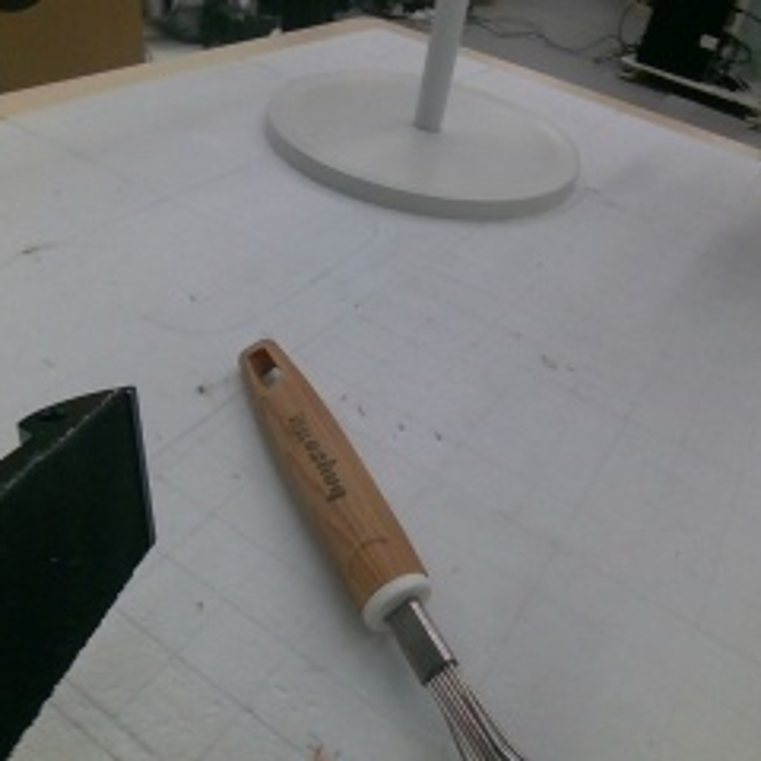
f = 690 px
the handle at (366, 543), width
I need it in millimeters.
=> 21mm
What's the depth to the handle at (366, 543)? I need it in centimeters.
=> 19.0cm
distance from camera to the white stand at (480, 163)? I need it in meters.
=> 0.430m
